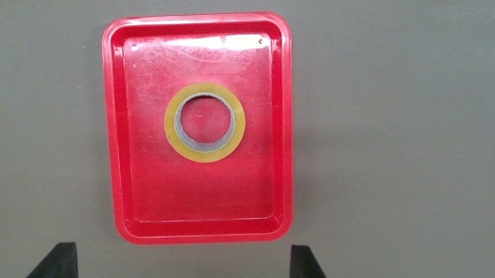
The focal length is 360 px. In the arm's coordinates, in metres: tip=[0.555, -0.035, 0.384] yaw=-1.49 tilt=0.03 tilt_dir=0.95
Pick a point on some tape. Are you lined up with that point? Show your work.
Tape: pixel (204, 123)
Where the gripper would land: (207, 136)
Gap right in the picture ≈ -0.003 m
Gap up in the picture ≈ 0.020 m
Picture right, in the arm's axes = (cos(yaw), sin(yaw)) = (cos(-1.49), sin(-1.49)) = (0.081, -0.997)
Picture up, in the arm's axes = (-sin(yaw), cos(yaw)) = (0.997, 0.081)
Move = gap right · picture right + gap up · picture up = -0.003 · (0.081, -0.997) + 0.020 · (0.997, 0.081) = (0.020, 0.005) m
Target = tip + move = (0.555, -0.035) + (0.020, 0.005) = (0.575, -0.030) m
Distance to move = √(0.020² + 0.005²) = 0.021 m
Lined up (within 0.02 m)? 0.021 ≥ 0.02, so no
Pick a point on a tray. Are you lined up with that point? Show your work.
Tray: pixel (118, 130)
Where the gripper would land: (207, 136)
Gap right in the picture ≈ -0.128 m
Gap up in the picture ≈ 0.013 m
Picture right, in the arm's axes = (cos(yaw), sin(yaw)) = (cos(-1.49), sin(-1.49)) = (0.081, -0.997)
Picture up, in the arm's axes = (-sin(yaw), cos(yaw)) = (0.997, 0.081)
Move = gap right · picture right + gap up · picture up = -0.128 · (0.081, -0.997) + 0.013 · (0.997, 0.081) = (0.003, 0.129) m
Target = tip + move = (0.555, -0.035) + (0.003, 0.129) = (0.558, 0.094) m
Distance to move = √(0.003² + 0.129²) = 0.129 m
Lined up (within 0.02 m)? 0.129 ≥ 0.02, so no
